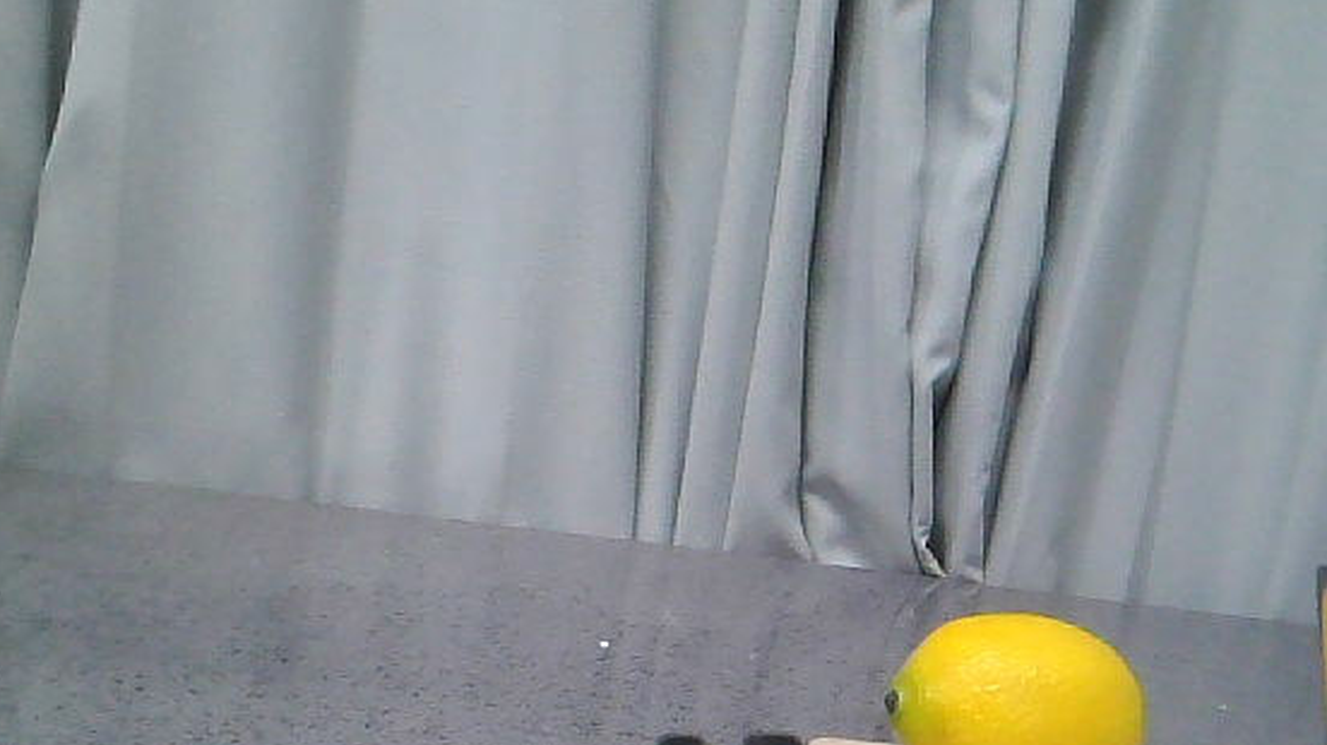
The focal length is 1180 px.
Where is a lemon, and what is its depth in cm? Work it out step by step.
Location: (1015, 710)
Edges: (890, 712), (1143, 712)
Apparent size = 1143 − 890 = 253 px
Physical size ≈ 8.3 cm
Distance from the camera = focal length × physical size ÷ apparent size = 1180 × 8.3 ÷ 253 = 38.7 cm
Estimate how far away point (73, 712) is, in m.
0.412
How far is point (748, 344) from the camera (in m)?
0.729
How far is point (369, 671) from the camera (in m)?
0.484
